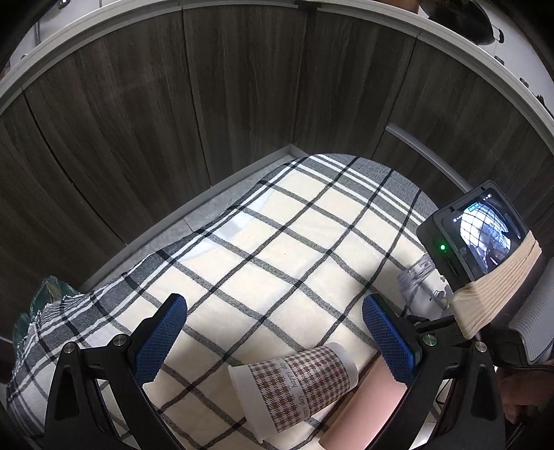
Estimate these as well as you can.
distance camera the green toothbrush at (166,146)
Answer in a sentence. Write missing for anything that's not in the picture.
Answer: missing
Which is the more distant of the spot at pixel (282,66) and the spot at pixel (263,139)? Answer in a sentence.
Answer: It would be the spot at pixel (263,139).
Quick sanity check: the spot at pixel (217,92) more than 80 centimetres out from the camera? Yes or no?
Answer: No.
Any checked cloth in view? Yes or no?
Answer: Yes.
